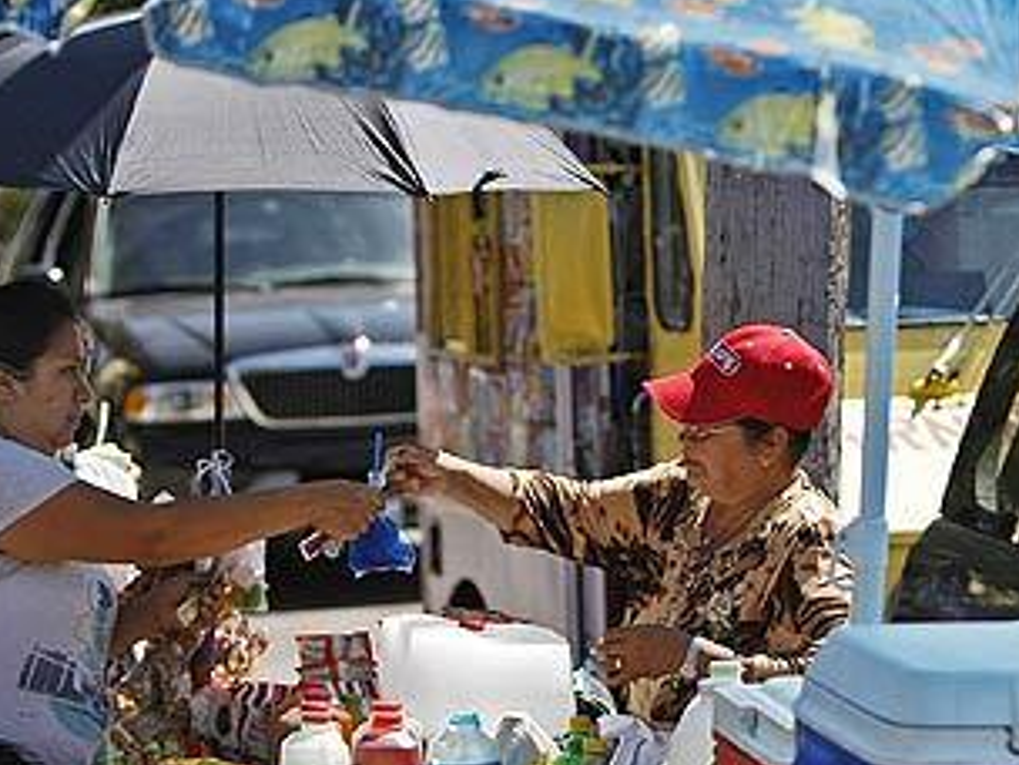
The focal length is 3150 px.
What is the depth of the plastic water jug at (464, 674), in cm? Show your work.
Edge pixels: (379, 674), (574, 674)
True span ≈ 35.3 cm
Span in the image = 574 - 379 = 195 px
Depth = focal length * true span / span in the image = 3150 * 35.3 / 195 = 570.2 cm
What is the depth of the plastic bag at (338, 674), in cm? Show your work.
Edge pixels: (295, 670), (378, 671)
True span ≈ 15.7 cm
Span in the image = sqrt((378 - 295)^2 + (671 - 670)^2) = 83 px
Depth = focal length * true span / span in the image = 3150 * 15.7 / 83 = 595.8 cm
